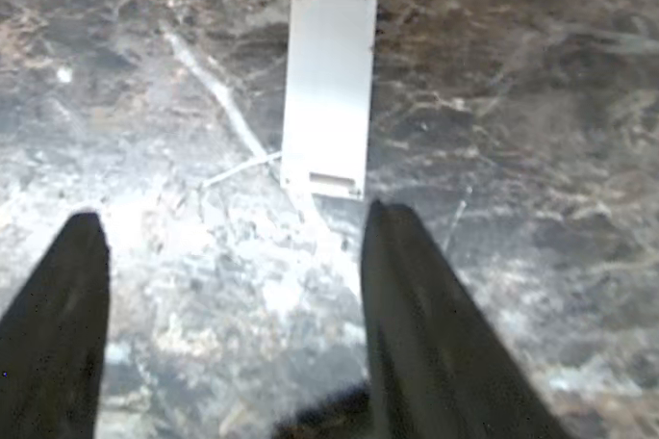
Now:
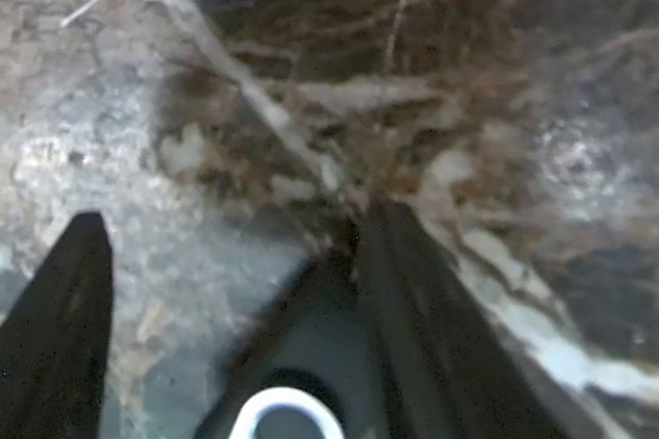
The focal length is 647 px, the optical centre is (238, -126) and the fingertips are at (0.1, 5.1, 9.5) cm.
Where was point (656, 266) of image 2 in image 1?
[610, 430]
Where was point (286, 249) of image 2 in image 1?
[347, 379]
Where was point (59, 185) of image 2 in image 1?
[178, 303]
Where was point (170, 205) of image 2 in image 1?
[263, 332]
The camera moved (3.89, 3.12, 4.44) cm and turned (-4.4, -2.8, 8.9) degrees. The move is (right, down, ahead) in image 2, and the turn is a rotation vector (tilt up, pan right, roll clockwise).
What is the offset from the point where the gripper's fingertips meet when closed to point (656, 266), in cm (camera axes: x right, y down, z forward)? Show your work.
Match in image 1: (610, 430)
Lens distortion: small, but non-square pixels can throw off triangulation
Depth ≈ 9.5 cm
Right of the camera ≈ 6.2 cm
Down from the camera ≈ 5.4 cm
From the fingertips = (right, down, depth) − fingertips = (6.2, 5.4, 9.5) − (0.1, 5.1, 9.5) = (6.1, 0.3, 0.0) cm
Between the fingers? no
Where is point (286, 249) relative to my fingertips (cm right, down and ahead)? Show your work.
Match in image 1: (347, 379)
Lens distortion: small
Corrected for the turn = (347, 379) rotated by (4.4, 2.8, -8.9) degrees = (443, 285)
Shift in x = 443 − 286 = 157 px
Pixels from centre = 443 − 238 = 205 px
Depth = (focal length × move right − pixels from centre × move ahead) ÷ shift = (647 × 3.89 − 205 × 4.44) ÷ 157 = (2516.83 − 910.2) ÷ 157 = 1606.63 ÷ 157 = 10.2 cm
Right of the camera ≈ 0.8 cm
Down from the camera ≈ 5.5 cm
From the fingertips = (right, down, depth) − fingertips = (0.8, 5.5, 10.2) − (0.1, 5.1, 9.5) = (0.7, 0.4, 0.7) cm
Between the fingers? yes
